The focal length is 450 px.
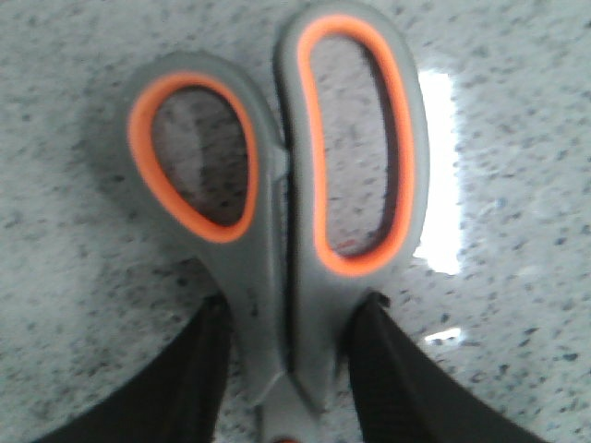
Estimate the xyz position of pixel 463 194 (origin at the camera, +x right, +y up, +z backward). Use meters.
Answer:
(0.044, 0.002, -0.120)

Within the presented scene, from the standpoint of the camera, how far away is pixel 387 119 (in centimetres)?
11.8

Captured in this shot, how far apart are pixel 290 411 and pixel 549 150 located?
93 millimetres

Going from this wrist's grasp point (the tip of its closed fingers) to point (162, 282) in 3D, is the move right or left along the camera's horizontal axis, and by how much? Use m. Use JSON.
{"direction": "left", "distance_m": 0.036}

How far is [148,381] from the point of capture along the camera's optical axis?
76 millimetres

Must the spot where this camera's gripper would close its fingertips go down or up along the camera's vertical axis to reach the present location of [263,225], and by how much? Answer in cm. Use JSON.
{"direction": "up", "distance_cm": 2.8}

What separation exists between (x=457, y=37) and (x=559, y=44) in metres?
0.03

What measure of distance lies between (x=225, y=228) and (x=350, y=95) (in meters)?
0.05

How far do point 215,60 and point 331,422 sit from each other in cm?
10.2

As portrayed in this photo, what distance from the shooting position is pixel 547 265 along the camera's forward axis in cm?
12.1

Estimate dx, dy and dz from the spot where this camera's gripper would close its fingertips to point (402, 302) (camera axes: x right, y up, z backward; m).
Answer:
(0.029, 0.006, -0.007)

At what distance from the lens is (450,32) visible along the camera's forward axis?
115 millimetres

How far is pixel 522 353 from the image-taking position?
0.406ft

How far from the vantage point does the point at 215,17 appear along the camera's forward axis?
0.12 meters

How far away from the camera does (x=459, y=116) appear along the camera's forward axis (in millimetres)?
117

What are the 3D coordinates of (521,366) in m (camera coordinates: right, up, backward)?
(0.061, -0.044, -0.124)

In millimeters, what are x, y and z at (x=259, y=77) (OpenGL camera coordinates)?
(-9, 33, -118)

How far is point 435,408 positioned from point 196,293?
74 millimetres

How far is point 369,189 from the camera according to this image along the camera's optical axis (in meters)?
0.12

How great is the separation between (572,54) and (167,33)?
103mm

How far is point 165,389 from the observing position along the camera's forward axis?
0.241ft

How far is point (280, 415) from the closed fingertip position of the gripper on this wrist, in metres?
0.02
